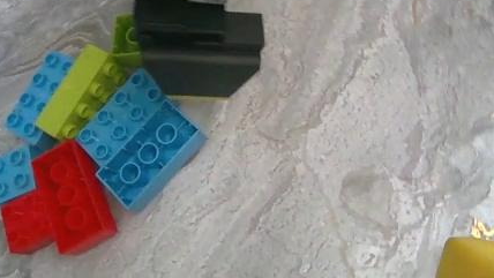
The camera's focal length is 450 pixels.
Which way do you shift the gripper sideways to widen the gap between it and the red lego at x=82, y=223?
Right.
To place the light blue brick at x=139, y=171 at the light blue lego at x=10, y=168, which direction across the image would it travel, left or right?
Left.
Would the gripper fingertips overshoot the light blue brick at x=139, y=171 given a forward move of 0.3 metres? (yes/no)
Yes.
